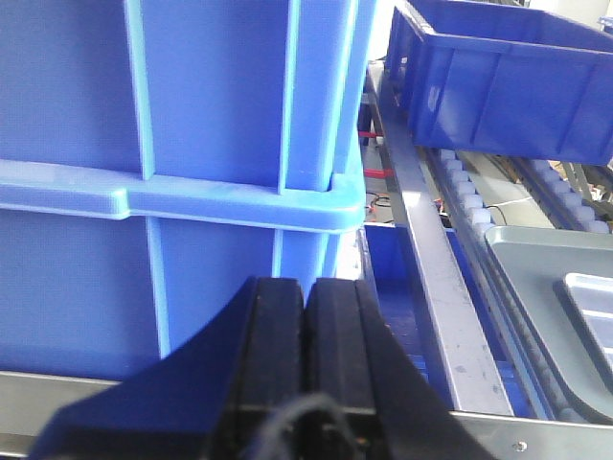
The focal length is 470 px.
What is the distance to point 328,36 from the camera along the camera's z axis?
205mm

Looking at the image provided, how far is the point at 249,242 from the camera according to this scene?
10.14 inches

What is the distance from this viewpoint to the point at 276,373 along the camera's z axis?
0.080m

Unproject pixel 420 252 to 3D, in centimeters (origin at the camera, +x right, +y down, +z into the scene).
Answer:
(12.2, 4.2, 45.9)

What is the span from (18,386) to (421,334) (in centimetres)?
30.1

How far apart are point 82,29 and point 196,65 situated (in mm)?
51

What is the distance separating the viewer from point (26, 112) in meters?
0.234

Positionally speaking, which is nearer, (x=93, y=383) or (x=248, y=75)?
(x=248, y=75)

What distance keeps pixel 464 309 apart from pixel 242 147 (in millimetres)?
255

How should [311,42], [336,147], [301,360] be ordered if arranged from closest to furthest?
[301,360]
[311,42]
[336,147]

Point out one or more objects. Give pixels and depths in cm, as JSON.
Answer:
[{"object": "blue crate", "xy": [192, 144], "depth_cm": 23.7}, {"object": "silver tray", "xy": [589, 302], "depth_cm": 42.1}]

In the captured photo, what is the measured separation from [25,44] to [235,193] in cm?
11.6

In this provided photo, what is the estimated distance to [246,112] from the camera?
22.5 cm

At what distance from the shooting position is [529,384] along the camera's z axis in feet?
1.146

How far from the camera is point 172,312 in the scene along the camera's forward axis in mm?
289

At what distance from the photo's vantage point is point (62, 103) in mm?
229

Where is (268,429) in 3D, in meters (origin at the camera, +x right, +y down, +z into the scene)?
(-0.004, 0.033, 0.071)

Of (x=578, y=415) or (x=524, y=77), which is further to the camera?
(x=524, y=77)
